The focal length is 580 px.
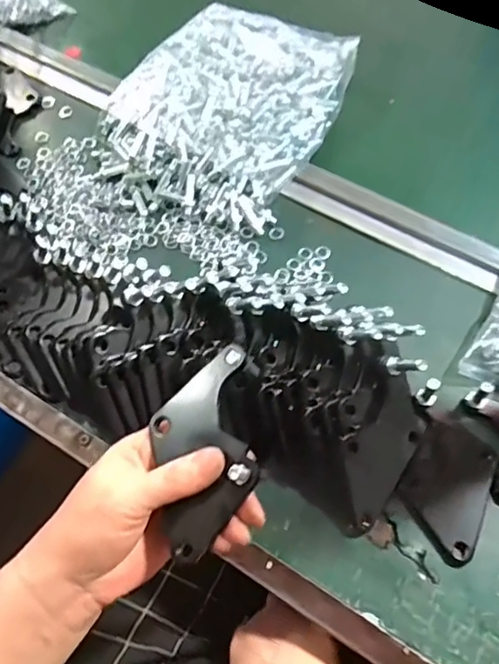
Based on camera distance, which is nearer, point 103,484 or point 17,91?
point 103,484

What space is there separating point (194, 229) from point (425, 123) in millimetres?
310

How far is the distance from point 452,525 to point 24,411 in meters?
0.328

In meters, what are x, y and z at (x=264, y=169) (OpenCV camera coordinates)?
(0.014, -0.145, 0.518)

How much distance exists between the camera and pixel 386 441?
1.321 ft

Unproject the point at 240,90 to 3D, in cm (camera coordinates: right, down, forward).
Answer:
(-0.9, -22.8, 55.0)

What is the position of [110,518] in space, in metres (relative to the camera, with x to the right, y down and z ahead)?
(-0.071, 0.096, 0.295)

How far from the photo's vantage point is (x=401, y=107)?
0.644 m

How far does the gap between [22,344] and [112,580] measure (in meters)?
0.210

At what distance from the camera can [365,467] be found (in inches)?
15.43

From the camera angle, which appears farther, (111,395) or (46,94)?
(46,94)

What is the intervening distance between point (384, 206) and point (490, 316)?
144 millimetres

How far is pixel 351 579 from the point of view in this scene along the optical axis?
0.380m

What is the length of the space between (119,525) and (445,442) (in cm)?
25.1

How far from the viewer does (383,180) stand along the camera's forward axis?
644 mm

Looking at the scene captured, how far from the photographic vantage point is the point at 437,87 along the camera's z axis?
0.640 metres

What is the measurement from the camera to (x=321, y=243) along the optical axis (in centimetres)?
50.5

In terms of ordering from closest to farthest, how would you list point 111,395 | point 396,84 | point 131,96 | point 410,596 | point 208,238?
point 410,596, point 111,395, point 208,238, point 131,96, point 396,84

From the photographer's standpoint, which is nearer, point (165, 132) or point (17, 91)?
point (165, 132)

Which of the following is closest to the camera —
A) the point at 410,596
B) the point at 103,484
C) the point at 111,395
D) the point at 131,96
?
the point at 103,484

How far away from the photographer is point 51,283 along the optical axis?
0.465 metres

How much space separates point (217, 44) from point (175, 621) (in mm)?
534

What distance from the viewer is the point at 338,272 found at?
0.491 meters
